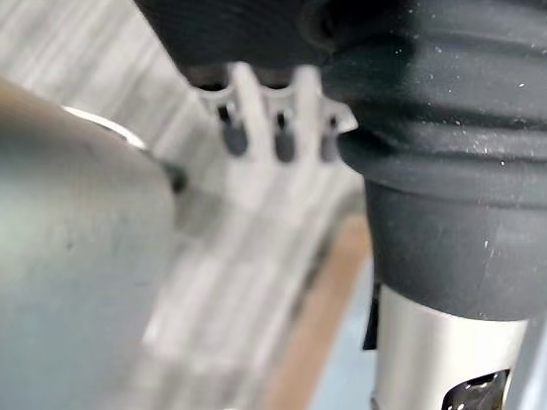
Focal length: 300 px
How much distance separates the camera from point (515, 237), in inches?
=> Roughly 2.3 in
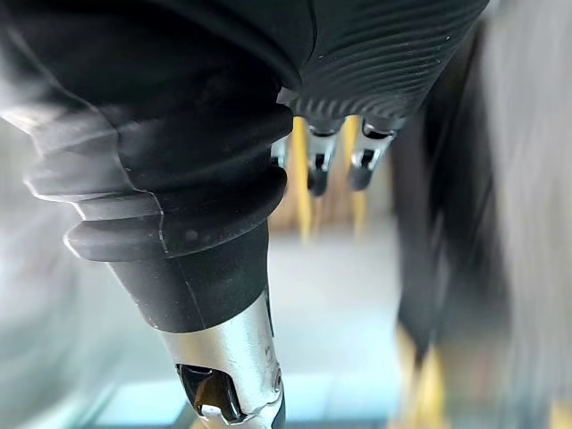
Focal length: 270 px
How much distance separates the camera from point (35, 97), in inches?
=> Roughly 1.7 in
